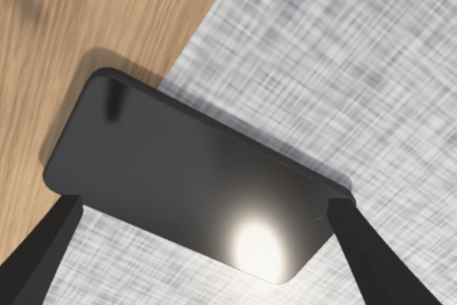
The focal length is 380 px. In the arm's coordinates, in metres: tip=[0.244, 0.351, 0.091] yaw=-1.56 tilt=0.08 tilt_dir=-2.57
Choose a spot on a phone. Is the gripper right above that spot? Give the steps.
Phone: at (190, 179)
Going straight down, the gripper lands at: (201, 150)
Gap right in the image ≈ -0.005 m
Gap up in the image ≈ -0.016 m
Image right, in the arm's axes = (cos(yaw), sin(yaw)) = (cos(-1.56), sin(-1.56)) = (0.011, -1.000)
Image up, in the arm's axes = (-sin(yaw), cos(yaw)) = (1.000, 0.011)
Move = gap right × image right + gap up × image up = -0.005 × (0.011, -1.000) + (-0.016) × (1.000, 0.011) = (-0.016, 0.005) m
Goal = tip + move = (0.244, 0.351) + (-0.016, 0.005) = (0.228, 0.356) m
Distance to move = √((-0.016)² + 0.005²) = 0.017 m
Lined up (within 0.02 m)? 0.017 < 0.02, so yes
